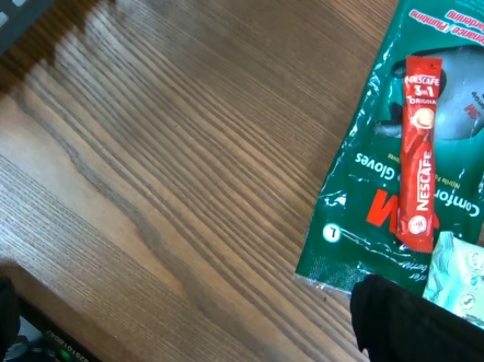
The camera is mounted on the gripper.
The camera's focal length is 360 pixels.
(1) How close are the fingertips to the pale tissue pack at column 482, row 284, distance-wise? Tell me briefly.
Solution: 28.4 centimetres.
(2) How close are the fingertips to the red coffee stick at column 424, row 68, distance-wise? Tell me briefly.
Solution: 29.0 centimetres.
(3) How close are the fingertips to the packet at column 465, row 21, distance-wise? Tell me briefly.
Solution: 33.3 centimetres.
